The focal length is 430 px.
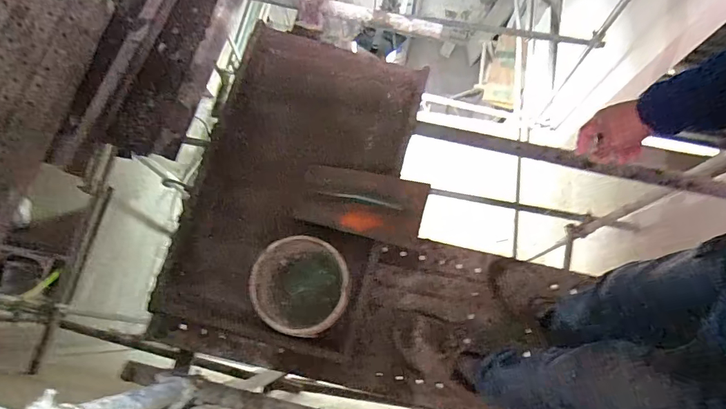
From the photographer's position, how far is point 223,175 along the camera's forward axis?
1127mm

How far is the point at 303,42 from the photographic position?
1.138m

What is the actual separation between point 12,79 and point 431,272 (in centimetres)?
114.5

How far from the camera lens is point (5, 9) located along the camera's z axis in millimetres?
1078

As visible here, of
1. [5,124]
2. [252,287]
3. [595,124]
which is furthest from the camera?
[5,124]

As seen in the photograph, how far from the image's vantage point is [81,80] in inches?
43.44

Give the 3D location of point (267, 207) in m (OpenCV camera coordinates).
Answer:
(-0.254, 0.008, 1.143)

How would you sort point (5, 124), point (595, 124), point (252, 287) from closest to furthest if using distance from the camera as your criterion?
point (595, 124) < point (252, 287) < point (5, 124)

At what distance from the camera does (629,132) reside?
58.7 cm

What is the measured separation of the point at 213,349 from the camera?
1.081m

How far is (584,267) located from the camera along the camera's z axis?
8.636 ft

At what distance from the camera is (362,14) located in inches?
47.66

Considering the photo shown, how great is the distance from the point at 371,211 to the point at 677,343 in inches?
24.47

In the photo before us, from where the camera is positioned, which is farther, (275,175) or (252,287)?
(275,175)

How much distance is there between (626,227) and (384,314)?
2.042 m

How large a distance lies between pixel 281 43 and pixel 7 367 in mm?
2156

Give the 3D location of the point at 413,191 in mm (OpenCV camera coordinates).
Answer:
(118, -32, 1015)

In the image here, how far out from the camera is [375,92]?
1.176 metres

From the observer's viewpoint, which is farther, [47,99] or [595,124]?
[47,99]

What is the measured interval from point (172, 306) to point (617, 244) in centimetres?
248.3

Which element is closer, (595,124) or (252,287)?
(595,124)

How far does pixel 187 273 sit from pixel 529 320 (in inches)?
33.42

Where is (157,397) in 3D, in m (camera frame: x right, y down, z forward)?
(-0.378, 0.355, 0.793)
